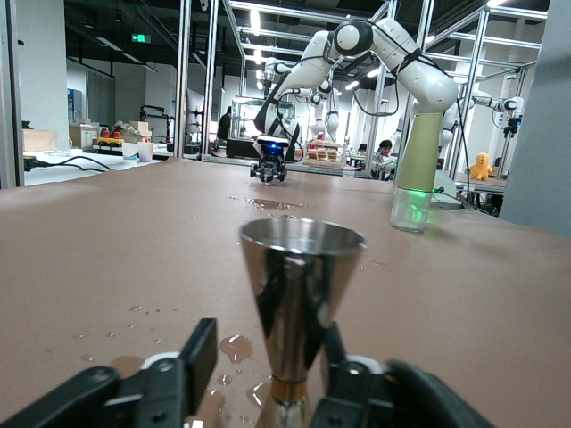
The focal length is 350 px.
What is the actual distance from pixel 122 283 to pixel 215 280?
8.9 centimetres

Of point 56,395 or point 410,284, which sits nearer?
point 56,395

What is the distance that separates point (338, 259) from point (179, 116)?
177.6 cm

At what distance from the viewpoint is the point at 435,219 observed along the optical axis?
86.5 cm

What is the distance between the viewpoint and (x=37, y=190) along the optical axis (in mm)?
680

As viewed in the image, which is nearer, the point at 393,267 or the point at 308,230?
the point at 308,230

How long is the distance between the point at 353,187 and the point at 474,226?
1.891ft

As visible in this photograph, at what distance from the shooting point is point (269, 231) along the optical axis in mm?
135

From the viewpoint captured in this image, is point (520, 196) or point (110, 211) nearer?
point (110, 211)

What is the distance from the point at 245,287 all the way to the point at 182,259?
103 millimetres

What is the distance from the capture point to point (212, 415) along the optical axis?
0.189 metres

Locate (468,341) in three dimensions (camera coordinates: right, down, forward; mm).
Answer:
(156, 107, 297)

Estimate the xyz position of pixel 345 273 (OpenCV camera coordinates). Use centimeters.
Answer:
(1.9, 1.8, 11.3)

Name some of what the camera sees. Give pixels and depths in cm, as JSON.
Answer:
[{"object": "steel jigger", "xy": [299, 312], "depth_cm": 11.4}]

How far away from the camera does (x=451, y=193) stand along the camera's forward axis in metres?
1.136

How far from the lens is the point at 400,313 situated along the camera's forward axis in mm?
336

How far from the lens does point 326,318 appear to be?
0.391ft

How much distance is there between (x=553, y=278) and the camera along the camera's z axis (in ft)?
1.601
